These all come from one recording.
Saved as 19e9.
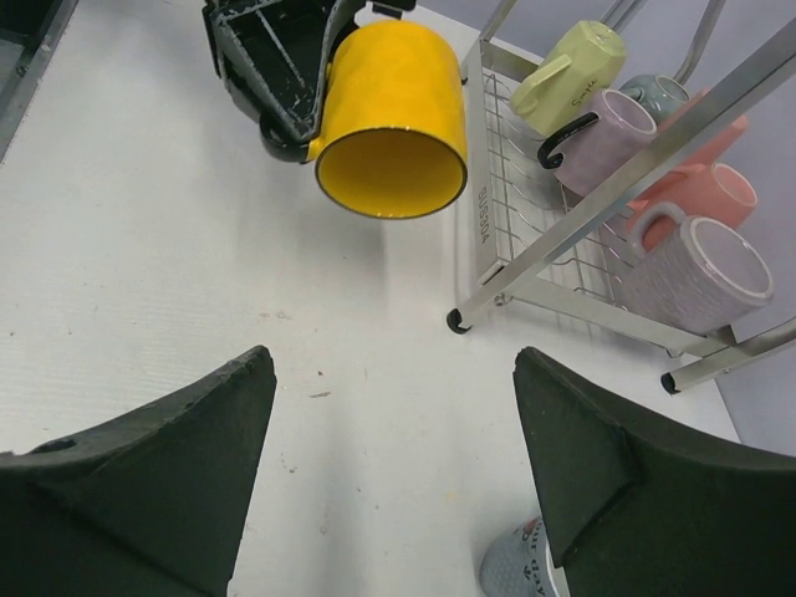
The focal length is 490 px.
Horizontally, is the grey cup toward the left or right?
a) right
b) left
a
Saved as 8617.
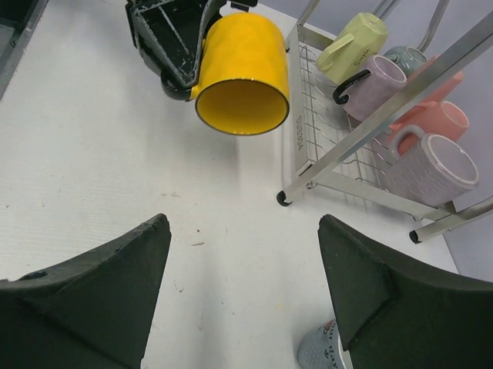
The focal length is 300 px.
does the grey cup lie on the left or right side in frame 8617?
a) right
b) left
a
